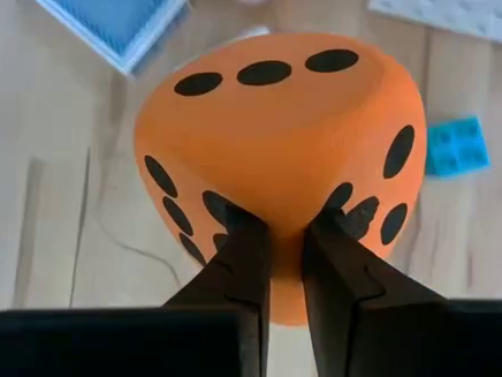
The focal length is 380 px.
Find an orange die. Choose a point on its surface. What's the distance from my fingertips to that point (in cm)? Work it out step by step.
Where the fingertips would meet: pixel (289, 231), depth ~ 10.9 cm
Orange die: pixel (282, 130), depth ~ 9.4 cm
Ahead = object depth - fingertip depth = 9.4 - 10.9 = -1.5 cm
Right of the fingertips ~ -0.3 cm
Down from the fingertips ~ -2.8 cm
Straight-line distance = sqrt(ahead**2 + right**2 + down**2) = sqrt((-1.5)**2 + (-0.3)**2 + (-2.8)**2) = 3.2 cm
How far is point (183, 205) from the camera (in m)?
0.120
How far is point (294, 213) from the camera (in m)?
0.093
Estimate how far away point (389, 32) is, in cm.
24.9
